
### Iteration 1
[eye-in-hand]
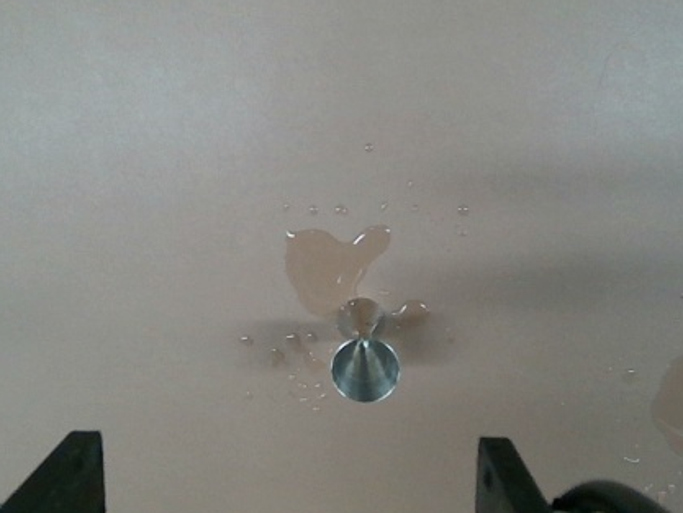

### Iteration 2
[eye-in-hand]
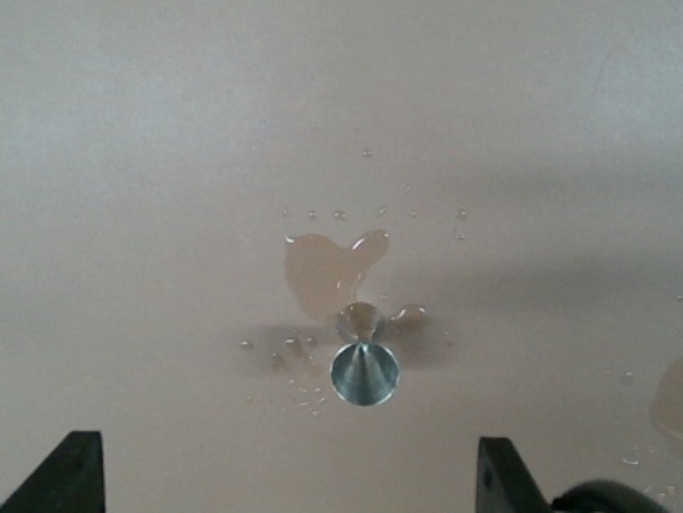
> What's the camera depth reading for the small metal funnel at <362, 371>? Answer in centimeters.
around 45.3 cm
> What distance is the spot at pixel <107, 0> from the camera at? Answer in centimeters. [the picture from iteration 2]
around 51.0 cm
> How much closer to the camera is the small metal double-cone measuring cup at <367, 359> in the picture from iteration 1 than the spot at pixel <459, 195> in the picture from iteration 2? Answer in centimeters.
8.9 cm
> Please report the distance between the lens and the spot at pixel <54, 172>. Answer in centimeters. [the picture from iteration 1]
around 53.3 cm
